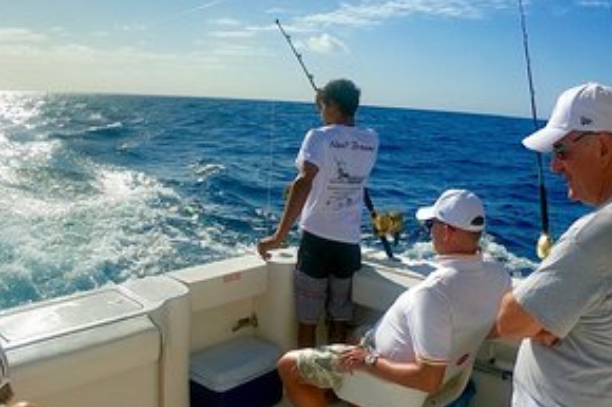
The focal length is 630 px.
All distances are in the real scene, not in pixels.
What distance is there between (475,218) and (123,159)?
10.4 meters

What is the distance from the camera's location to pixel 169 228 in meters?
6.93

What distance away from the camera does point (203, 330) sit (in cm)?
258

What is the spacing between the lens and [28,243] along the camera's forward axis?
6.26 meters

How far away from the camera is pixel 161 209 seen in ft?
25.1

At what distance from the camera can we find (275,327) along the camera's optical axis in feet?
9.10

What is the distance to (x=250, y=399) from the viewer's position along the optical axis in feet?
8.15

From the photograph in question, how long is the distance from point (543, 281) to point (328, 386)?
3.30ft

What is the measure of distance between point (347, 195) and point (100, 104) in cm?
3038

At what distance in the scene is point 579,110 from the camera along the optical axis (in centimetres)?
129

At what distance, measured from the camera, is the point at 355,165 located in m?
2.55

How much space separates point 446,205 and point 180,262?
4.45 m

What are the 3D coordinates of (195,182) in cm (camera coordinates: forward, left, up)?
(937, 173, 32)

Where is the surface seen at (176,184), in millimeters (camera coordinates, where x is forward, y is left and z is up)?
(9217, 1994, 283)

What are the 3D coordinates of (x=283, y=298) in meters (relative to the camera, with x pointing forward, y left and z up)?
(2.73, 0.11, -0.41)

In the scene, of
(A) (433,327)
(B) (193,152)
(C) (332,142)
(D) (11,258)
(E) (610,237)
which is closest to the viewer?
(E) (610,237)

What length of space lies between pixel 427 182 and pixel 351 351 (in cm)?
1115

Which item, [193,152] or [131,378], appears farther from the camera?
[193,152]

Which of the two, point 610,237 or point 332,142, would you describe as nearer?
point 610,237

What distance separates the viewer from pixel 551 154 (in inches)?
54.6

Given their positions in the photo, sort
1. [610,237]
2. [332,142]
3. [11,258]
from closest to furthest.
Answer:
[610,237] → [332,142] → [11,258]

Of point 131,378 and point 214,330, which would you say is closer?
point 131,378

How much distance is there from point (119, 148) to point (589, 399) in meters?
12.5
